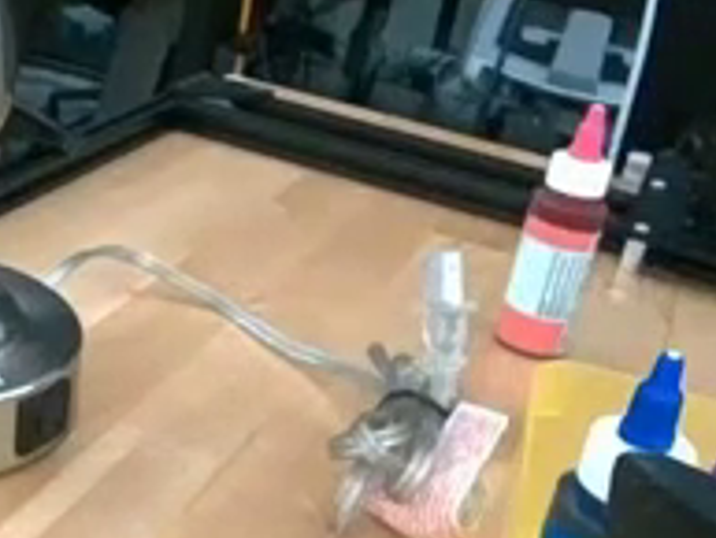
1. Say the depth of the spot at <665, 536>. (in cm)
10.1cm
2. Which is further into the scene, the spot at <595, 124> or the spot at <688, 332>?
the spot at <688, 332>
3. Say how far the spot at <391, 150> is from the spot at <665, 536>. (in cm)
73.5cm
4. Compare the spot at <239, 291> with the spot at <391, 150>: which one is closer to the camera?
the spot at <239, 291>
